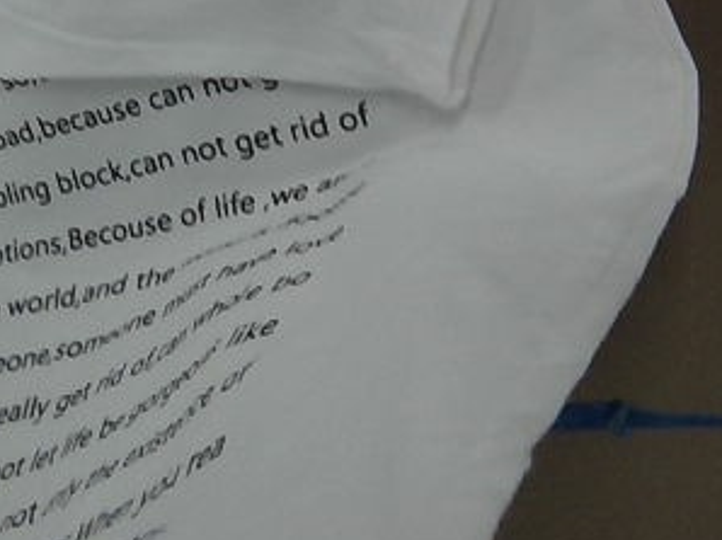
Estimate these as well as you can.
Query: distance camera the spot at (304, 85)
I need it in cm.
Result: It's roughly 30.3 cm from the lens.
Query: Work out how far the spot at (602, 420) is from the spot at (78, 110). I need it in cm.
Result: That's roughly 20.8 cm.
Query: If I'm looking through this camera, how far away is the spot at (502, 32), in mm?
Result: Close to 315 mm.
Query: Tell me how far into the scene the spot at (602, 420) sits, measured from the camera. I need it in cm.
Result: Estimated at 39.7 cm.
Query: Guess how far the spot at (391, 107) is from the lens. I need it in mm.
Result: That's 308 mm.
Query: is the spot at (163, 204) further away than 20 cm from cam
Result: Yes
